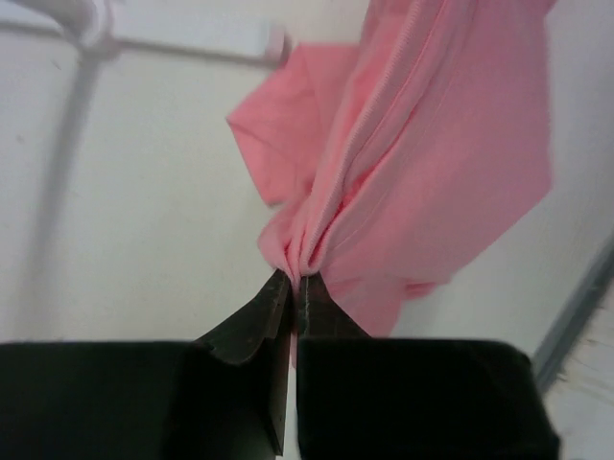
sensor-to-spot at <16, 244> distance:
42 cm
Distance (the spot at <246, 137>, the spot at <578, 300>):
31 cm
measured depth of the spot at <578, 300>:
30 cm
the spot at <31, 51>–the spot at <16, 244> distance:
21 cm
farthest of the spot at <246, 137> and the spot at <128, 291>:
the spot at <128, 291>
